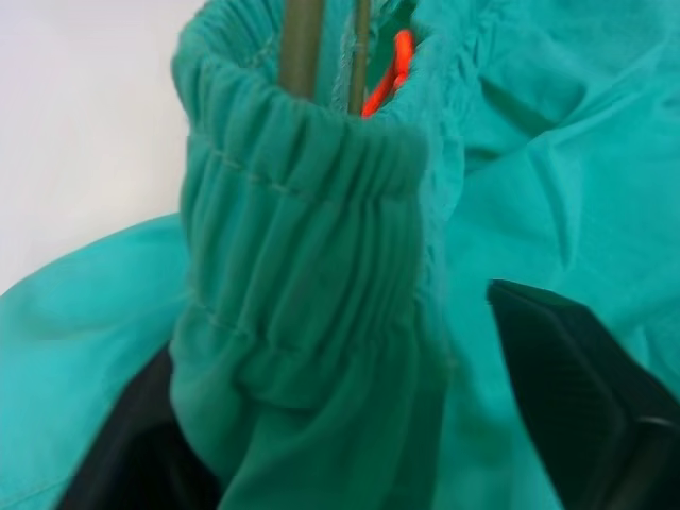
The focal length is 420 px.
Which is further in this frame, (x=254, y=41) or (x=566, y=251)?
(x=566, y=251)

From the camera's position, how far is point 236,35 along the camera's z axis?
0.213 feet

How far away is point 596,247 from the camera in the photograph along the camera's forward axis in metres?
0.121

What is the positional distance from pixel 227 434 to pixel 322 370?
16 millimetres

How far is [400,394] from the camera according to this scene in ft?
0.205

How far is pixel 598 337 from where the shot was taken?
0.223ft

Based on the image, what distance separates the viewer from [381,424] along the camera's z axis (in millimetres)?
62

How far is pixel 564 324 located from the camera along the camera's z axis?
0.070 meters

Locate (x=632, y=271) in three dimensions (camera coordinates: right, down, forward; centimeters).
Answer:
(8.4, 0.4, 11.8)

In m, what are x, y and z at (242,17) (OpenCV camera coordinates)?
(-0.015, -0.038, 0.065)

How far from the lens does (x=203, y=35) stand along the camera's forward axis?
61 mm

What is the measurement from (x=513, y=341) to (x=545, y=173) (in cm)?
5.7

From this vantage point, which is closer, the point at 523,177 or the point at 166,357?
the point at 166,357

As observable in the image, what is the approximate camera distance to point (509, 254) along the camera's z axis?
0.119m

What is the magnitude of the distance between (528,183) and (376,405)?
8.6 centimetres

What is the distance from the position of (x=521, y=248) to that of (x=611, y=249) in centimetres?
2.7

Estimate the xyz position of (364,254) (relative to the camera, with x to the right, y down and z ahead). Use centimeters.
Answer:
(0.3, 0.0, 5.7)

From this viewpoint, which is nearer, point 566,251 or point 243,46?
point 243,46

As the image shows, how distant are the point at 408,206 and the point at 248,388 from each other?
0.112ft

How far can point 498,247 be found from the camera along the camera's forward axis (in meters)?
0.119

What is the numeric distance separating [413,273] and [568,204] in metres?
0.079
